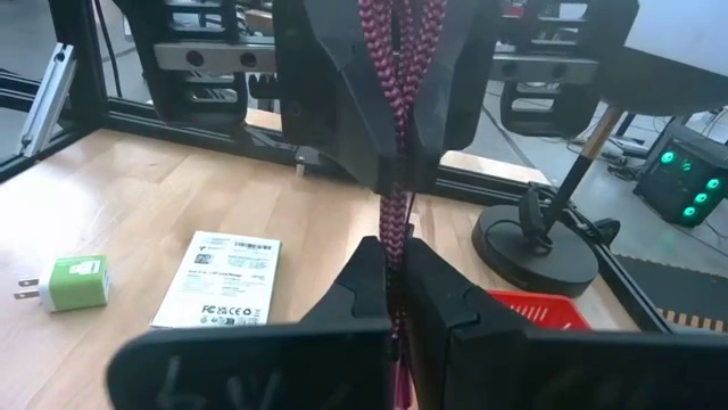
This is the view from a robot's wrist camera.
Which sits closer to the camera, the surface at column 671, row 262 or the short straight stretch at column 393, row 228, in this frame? The short straight stretch at column 393, row 228
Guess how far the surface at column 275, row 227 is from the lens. Around 422 mm
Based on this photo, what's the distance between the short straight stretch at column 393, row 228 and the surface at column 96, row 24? Around 561 mm
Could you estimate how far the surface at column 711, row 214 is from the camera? Around 2827 mm
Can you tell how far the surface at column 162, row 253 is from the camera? Around 354 mm
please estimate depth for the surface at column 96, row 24 Around 466 mm
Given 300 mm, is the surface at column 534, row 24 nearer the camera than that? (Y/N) Y
